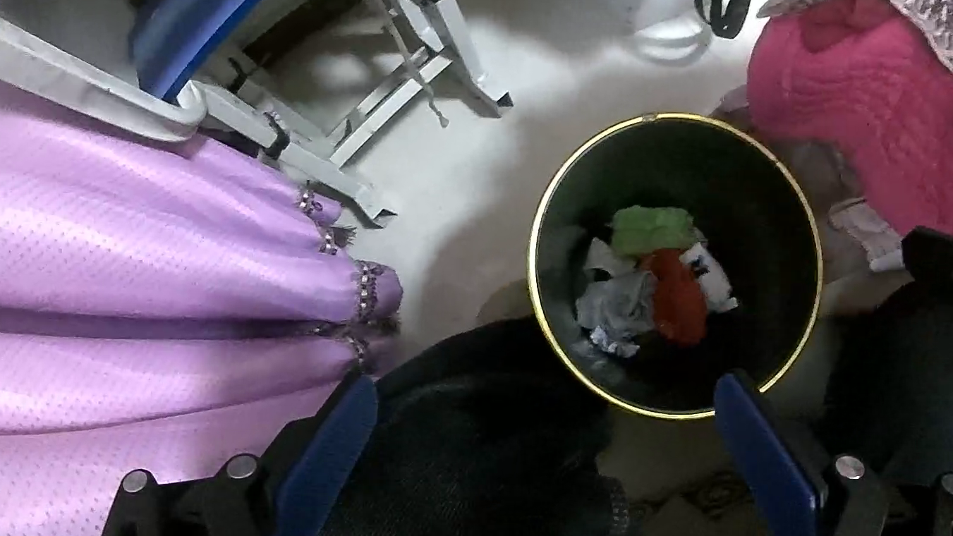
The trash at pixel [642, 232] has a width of 5.0 cm.
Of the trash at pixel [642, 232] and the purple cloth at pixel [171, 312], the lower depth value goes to the purple cloth.
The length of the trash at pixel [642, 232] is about 9.7 cm.
